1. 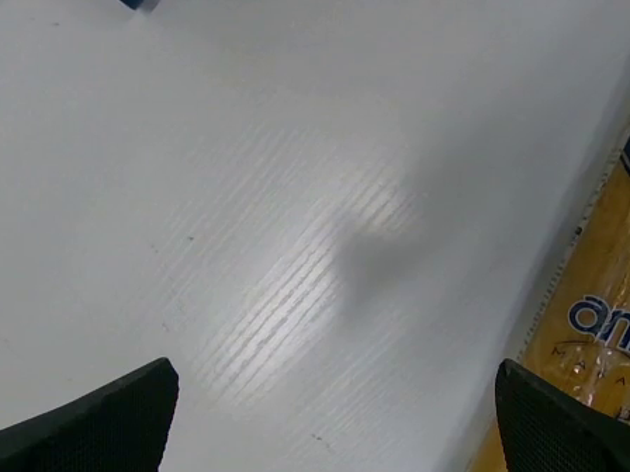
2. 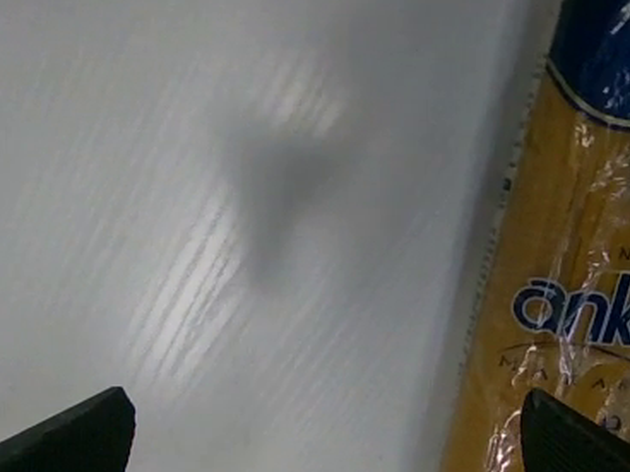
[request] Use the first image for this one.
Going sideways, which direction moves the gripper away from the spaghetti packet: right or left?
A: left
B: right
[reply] A
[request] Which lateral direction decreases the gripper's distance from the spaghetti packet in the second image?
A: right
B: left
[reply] A
